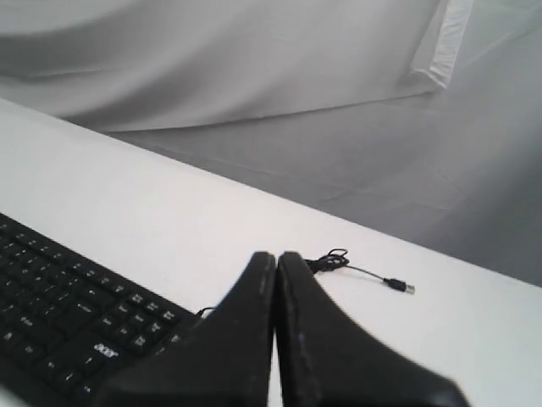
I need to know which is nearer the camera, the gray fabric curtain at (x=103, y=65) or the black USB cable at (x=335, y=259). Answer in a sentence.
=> Out of the gray fabric curtain at (x=103, y=65) and the black USB cable at (x=335, y=259), closest to the camera is the black USB cable.
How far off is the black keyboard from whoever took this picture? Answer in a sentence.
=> Relative to the camera, the black keyboard sits at a depth of 0.363 m.
